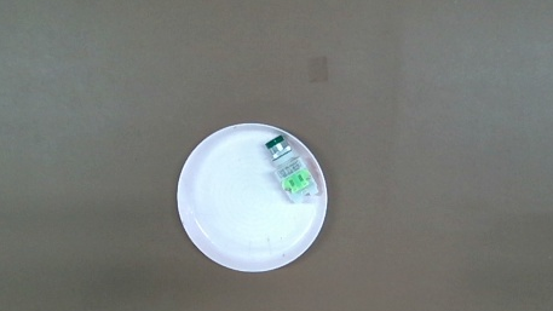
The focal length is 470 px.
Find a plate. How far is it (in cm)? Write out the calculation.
Position in the image: (238, 217)
Opposite edges: (177, 197), (327, 197)
Apparent size = 327 - 177 = 150 px
Real size: about 18.7 cm
Distance from the camera = focal length * real size / apparent size = 470 * 18.7 / 150 = 58.6 cm
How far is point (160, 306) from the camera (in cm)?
61.7
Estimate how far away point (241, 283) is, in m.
0.61
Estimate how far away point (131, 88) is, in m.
0.58
